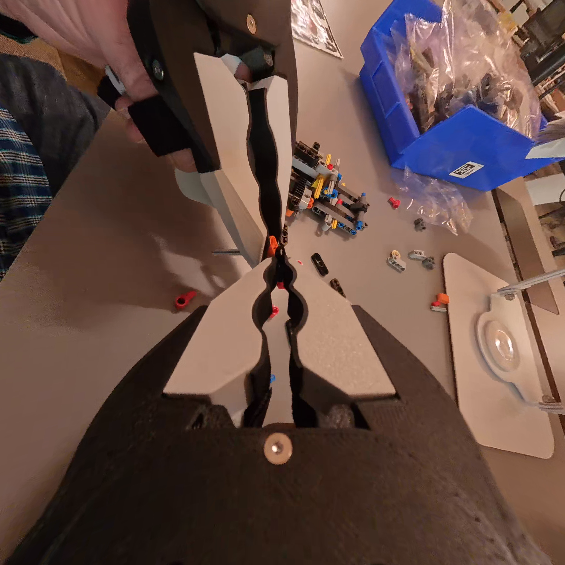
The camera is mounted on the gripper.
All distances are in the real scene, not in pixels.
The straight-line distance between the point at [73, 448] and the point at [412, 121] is 0.433 meters.
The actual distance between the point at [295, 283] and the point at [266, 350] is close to 0.040 meters.
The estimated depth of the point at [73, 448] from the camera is 0.123 meters.
